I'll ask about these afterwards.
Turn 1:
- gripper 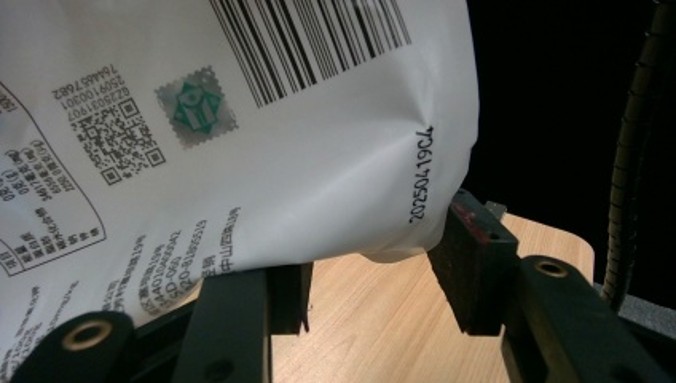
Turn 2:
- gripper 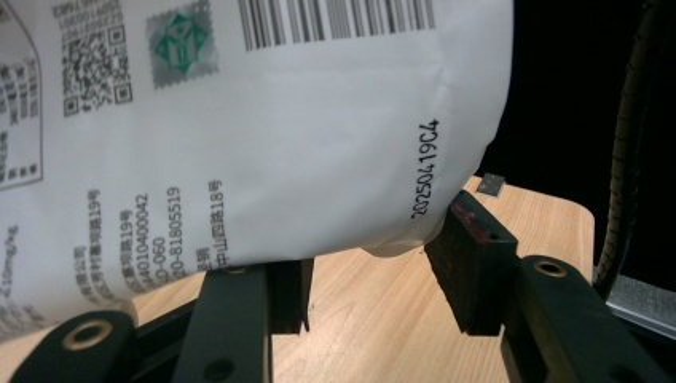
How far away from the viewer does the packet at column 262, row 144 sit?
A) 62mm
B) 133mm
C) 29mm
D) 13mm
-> A) 62mm
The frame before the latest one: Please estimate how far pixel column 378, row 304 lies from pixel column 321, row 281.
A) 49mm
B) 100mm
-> A) 49mm
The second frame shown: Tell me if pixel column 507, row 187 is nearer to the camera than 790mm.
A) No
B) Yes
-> B) Yes
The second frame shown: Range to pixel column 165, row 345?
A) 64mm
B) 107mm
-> A) 64mm
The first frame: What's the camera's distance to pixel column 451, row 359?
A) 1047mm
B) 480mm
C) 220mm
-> C) 220mm
